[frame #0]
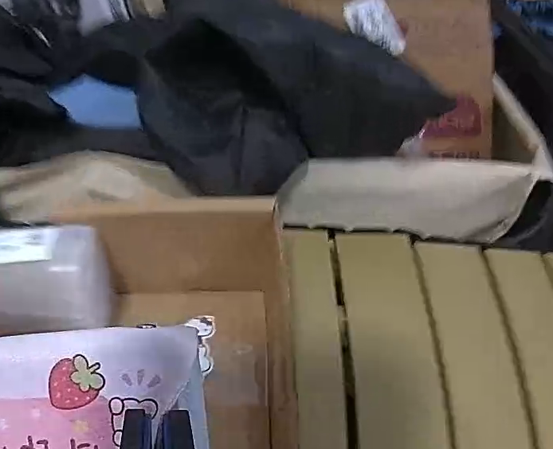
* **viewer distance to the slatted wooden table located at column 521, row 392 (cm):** 26
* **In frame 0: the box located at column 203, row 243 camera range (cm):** 26
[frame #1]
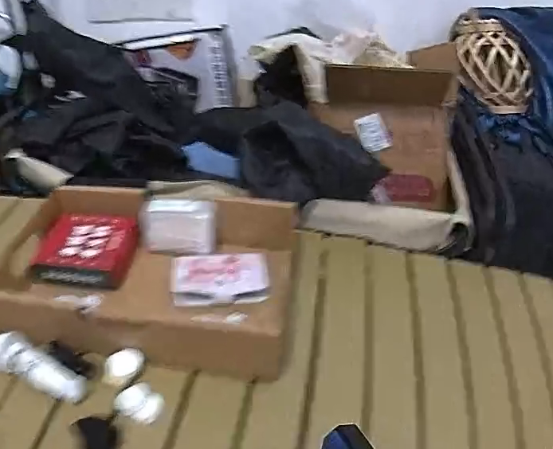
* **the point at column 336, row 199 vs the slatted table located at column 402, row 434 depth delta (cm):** 25
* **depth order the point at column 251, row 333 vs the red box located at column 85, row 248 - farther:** red box located at column 85, row 248
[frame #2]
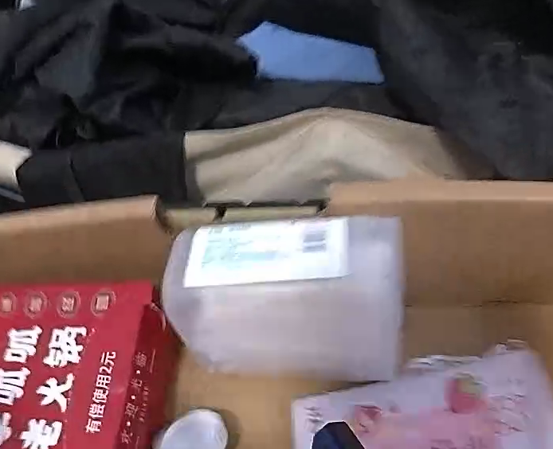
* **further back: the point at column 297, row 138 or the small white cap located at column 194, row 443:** point at column 297, row 138
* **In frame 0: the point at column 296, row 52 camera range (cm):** 28
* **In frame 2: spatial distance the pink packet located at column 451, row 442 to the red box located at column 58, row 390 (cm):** 15
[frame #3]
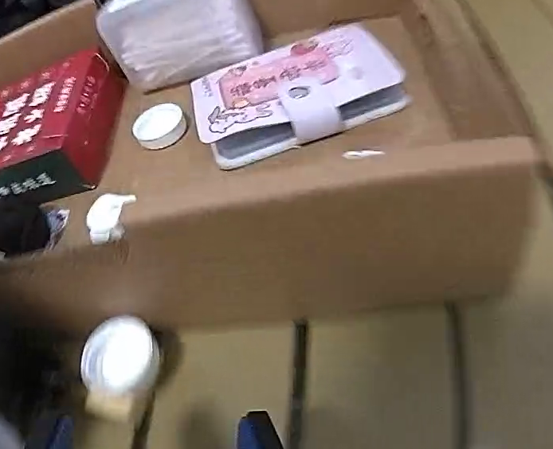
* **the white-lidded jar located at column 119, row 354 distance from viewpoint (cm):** 16
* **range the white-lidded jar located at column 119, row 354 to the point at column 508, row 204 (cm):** 14
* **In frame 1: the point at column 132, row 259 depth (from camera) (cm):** 57
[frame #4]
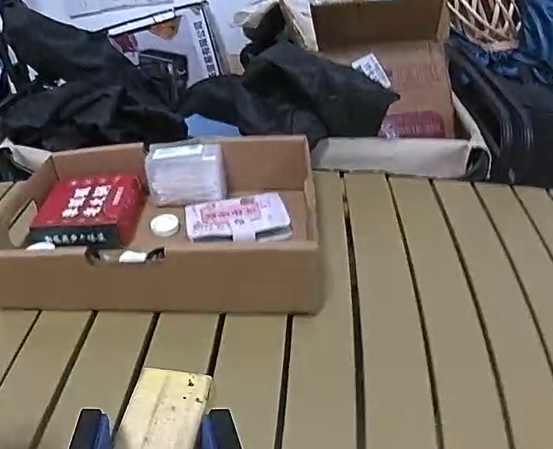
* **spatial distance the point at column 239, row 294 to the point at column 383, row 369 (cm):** 13
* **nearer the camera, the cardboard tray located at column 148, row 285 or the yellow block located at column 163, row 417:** yellow block
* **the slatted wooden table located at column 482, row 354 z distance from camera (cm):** 37
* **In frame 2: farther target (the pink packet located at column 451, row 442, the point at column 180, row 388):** point at column 180, row 388
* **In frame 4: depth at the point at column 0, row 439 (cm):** 30
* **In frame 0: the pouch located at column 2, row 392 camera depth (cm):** 12
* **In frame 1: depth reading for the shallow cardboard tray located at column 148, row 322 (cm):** 42
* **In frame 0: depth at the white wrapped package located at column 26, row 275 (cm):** 22
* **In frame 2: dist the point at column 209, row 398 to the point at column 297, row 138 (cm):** 15
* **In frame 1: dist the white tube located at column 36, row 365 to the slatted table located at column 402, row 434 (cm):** 36
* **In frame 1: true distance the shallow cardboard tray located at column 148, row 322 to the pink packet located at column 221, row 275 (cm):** 14
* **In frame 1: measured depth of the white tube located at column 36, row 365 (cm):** 41
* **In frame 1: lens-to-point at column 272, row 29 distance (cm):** 101
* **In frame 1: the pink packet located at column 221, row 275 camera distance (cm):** 55
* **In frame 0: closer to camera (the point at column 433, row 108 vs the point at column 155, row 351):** point at column 155, row 351
